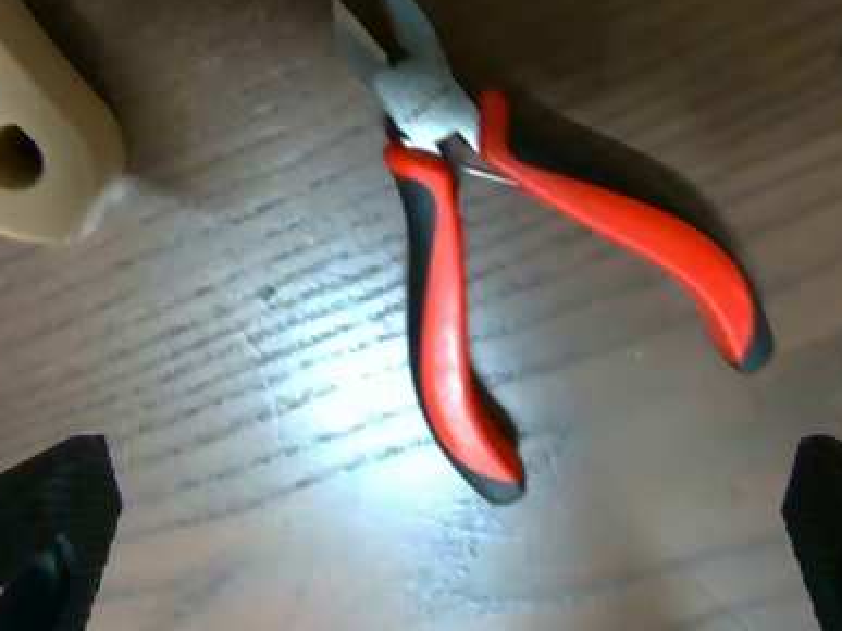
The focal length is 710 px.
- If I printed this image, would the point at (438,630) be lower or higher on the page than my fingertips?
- lower
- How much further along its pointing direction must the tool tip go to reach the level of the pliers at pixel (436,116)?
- 4.9 cm
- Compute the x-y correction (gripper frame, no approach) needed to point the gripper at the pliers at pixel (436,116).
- 0.2 cm left, then 3.9 cm up
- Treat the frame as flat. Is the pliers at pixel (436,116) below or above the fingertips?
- above
